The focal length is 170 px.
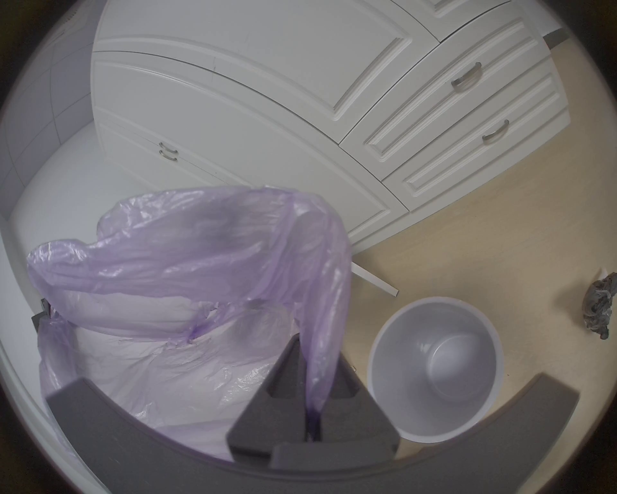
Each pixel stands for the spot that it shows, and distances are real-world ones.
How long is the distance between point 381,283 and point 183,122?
913mm

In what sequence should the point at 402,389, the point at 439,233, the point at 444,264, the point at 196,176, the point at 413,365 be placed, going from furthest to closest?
the point at 196,176
the point at 439,233
the point at 444,264
the point at 413,365
the point at 402,389

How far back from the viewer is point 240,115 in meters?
0.408

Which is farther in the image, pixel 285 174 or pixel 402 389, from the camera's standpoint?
pixel 285 174

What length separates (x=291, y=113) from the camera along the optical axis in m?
0.389

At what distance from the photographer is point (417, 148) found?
37.7 cm

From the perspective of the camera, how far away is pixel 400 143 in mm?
386

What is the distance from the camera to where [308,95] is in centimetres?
34.1

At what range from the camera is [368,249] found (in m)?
0.819

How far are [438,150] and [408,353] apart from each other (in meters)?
0.549

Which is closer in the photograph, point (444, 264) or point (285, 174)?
point (444, 264)

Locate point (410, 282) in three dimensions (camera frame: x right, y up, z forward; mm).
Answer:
(360, -122, 527)

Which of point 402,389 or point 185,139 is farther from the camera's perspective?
point 185,139

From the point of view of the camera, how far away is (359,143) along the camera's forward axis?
0.419 m

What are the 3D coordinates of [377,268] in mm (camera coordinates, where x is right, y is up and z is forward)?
(307, -91, 702)

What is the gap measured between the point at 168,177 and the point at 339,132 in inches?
33.97

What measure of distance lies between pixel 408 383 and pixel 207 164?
96.1 cm

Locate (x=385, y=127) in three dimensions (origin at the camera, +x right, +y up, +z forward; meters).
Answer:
(0.206, 0.324, 0.363)

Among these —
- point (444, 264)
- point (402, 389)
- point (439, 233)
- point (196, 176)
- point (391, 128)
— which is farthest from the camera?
point (196, 176)

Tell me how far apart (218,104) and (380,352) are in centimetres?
78.5

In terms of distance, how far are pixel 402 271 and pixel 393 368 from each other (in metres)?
0.385

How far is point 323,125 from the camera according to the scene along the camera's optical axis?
0.403 m

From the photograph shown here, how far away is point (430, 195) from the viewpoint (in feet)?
1.590
